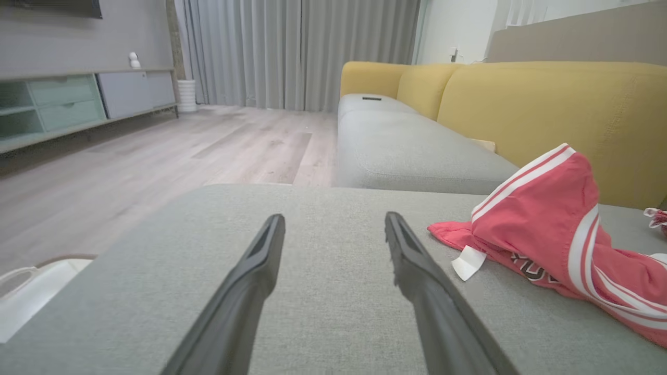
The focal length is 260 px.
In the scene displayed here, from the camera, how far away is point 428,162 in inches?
29.99

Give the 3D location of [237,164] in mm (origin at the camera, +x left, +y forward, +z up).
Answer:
(623, 1653, 220)

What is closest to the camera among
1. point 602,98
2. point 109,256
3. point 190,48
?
point 109,256

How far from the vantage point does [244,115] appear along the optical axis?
3.150 meters

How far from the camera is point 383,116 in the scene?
1328 millimetres

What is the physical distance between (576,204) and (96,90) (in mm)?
2573

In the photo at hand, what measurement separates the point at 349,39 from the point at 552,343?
395.4 cm

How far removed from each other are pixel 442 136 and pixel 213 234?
3.168 ft

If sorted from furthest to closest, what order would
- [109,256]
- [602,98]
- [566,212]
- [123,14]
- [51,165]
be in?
[123,14] > [51,165] > [602,98] > [109,256] > [566,212]

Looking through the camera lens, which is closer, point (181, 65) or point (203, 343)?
point (203, 343)

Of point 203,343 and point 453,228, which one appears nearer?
point 203,343

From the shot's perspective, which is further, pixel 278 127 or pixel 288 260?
pixel 278 127

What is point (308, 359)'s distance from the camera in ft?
0.682

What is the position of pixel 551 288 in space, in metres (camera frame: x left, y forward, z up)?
(-0.245, 0.277, -0.102)

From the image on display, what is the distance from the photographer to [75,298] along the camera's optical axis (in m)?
0.256

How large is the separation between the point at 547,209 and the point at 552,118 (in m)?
0.732

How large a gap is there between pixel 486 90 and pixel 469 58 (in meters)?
1.018

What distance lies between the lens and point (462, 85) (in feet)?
4.506

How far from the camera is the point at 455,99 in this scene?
144.3 cm

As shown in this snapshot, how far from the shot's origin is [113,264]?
0.301 metres

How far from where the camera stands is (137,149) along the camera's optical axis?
1804 mm

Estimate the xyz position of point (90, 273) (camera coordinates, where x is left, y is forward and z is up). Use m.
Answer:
(0.291, 0.292, -0.090)

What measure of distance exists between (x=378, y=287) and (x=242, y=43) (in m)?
4.116
